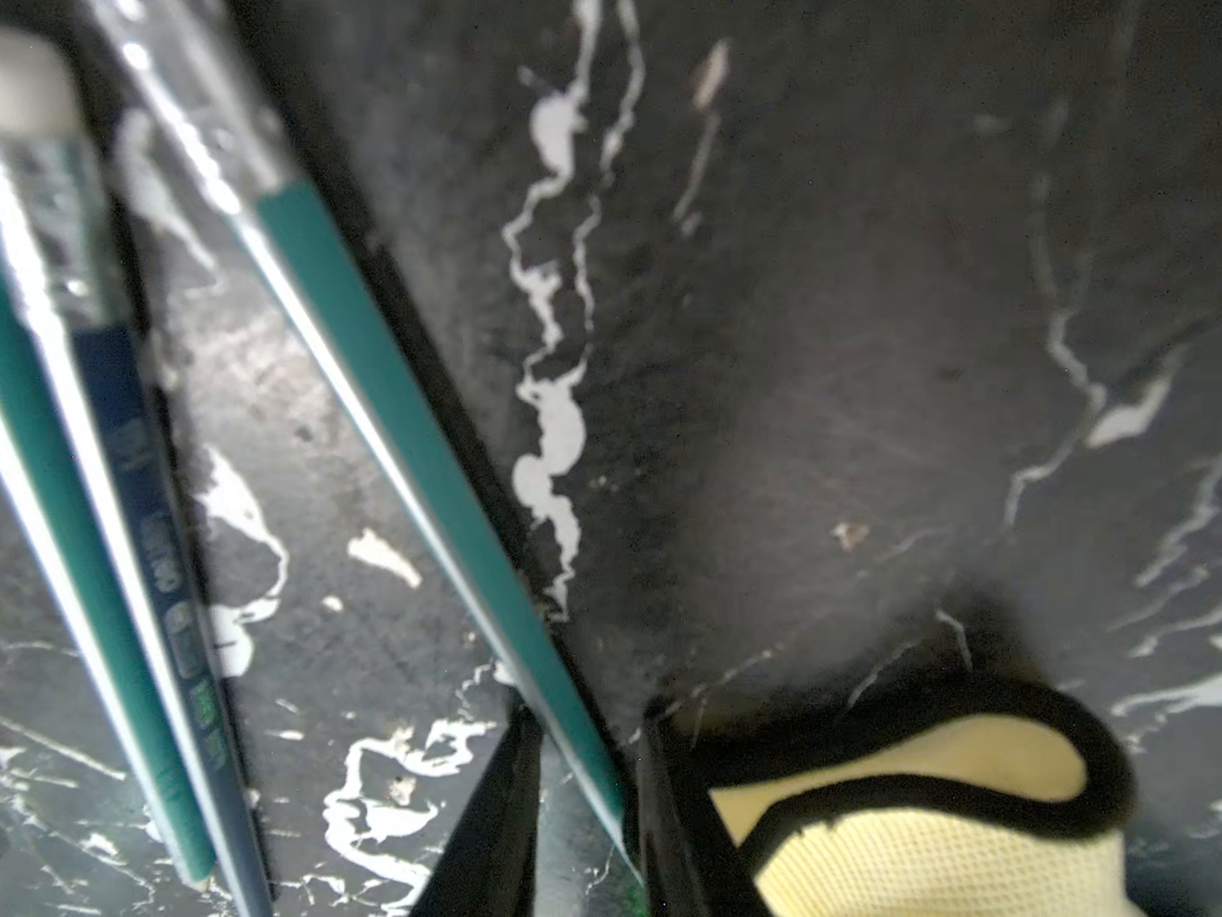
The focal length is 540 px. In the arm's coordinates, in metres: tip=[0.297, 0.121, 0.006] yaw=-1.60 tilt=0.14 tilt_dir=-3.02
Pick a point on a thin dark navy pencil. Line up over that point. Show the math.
Thin dark navy pencil: at (135, 489)
Spot straight below the gripper: (596, 752)
Error right in the picture ≈ -0.050 m
Error up in the picture ≈ 0.059 m
Picture right, in the arm's axes = (cos(yaw), sin(yaw)) = (cos(-1.60), sin(-1.60)) = (-0.029, -1.000)
Picture up, in the arm's axes = (-sin(yaw), cos(yaw)) = (1.000, -0.029)
Move = error right × picture right + error up × picture up = -0.050 × (-0.029, -1.000) + 0.059 × (1.000, -0.029) = (0.060, 0.048) m
Target = tip + move = (0.297, 0.121) + (0.060, 0.048) = (0.357, 0.169) m
Length of the move = √(0.060² + 0.048²) = 0.077 m
Lined up before the move (within 0.02 m)? 0.077 ≥ 0.02, so no
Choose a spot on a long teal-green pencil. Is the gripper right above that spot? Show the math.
Long teal-green pencil: at (29, 424)
Spot straight below the gripper: (596, 752)
Error right in the picture ≈ -0.057 m
Error up in the picture ≈ 0.066 m
Picture right, in the arm's axes = (cos(yaw), sin(yaw)) = (cos(-1.60), sin(-1.60)) = (-0.029, -1.000)
Picture up, in the arm's axes = (-sin(yaw), cos(yaw)) = (1.000, -0.029)
Move = error right × picture right + error up × picture up = -0.057 × (-0.029, -1.000) + 0.066 × (1.000, -0.029) = (0.068, 0.055) m
Target = tip + move = (0.297, 0.121) + (0.068, 0.055) = (0.365, 0.176) m
Length of the move = √(0.068² + 0.055²) = 0.087 m
Lined up (within 0.02 m)? 0.087 ≥ 0.02, so no
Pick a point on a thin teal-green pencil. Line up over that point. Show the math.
Thin teal-green pencil: at (354, 349)
Spot straight below the gripper: (596, 752)
Error right in the picture ≈ -0.023 m
Error up in the picture ≈ 0.073 m
Picture right, in the arm's axes = (cos(yaw), sin(yaw)) = (cos(-1.60), sin(-1.60)) = (-0.029, -1.000)
Picture up, in the arm's axes = (-sin(yaw), cos(yaw)) = (1.000, -0.029)
Move = error right × picture right + error up × picture up = -0.023 × (-0.029, -1.000) + 0.073 × (1.000, -0.029) = (0.074, 0.021) m
Target = tip + move = (0.297, 0.121) + (0.074, 0.021) = (0.371, 0.142) m
Length of the move = √(0.074² + 0.021²) = 0.077 m
Lined up before the move (within 0.02 m)? 0.077 ≥ 0.02, so no
